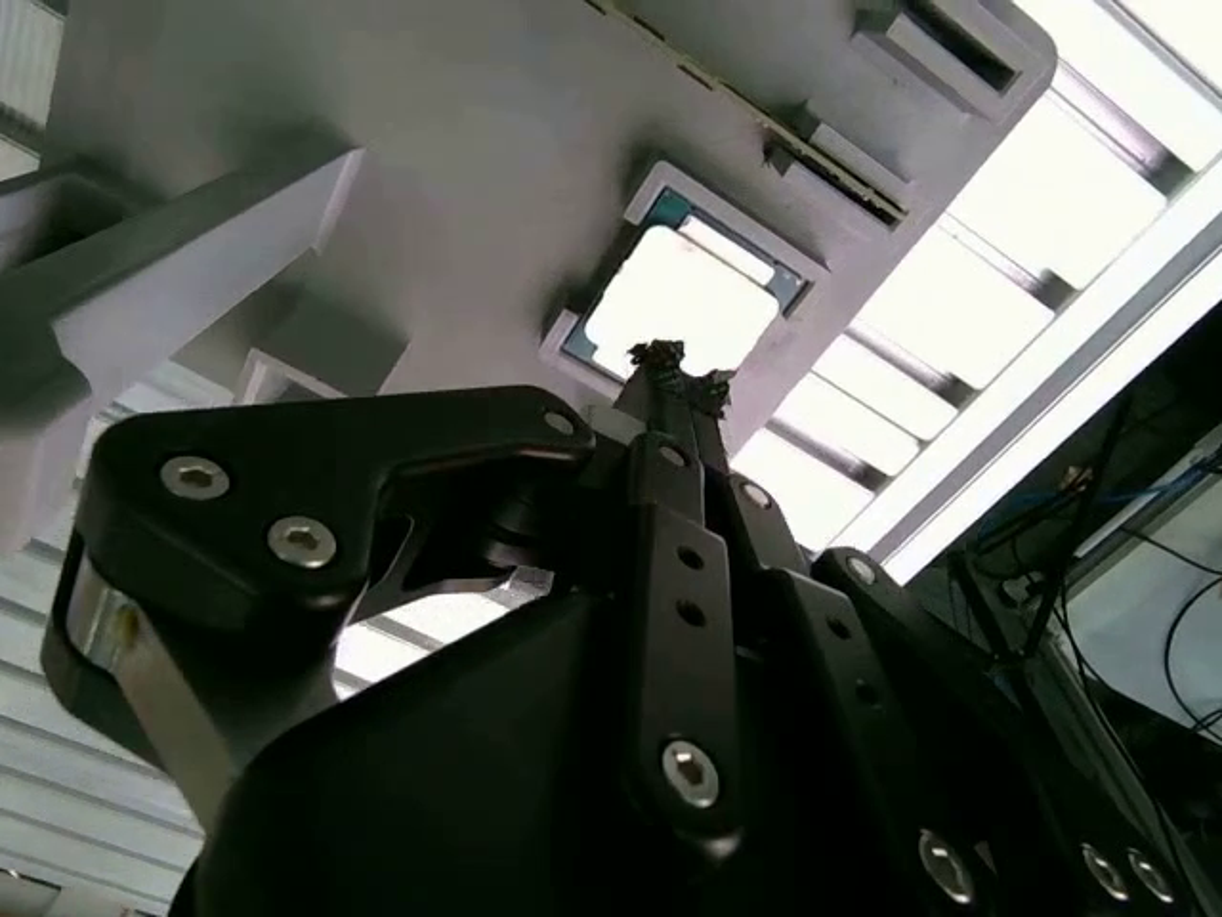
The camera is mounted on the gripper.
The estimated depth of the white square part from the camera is 0.206 meters.
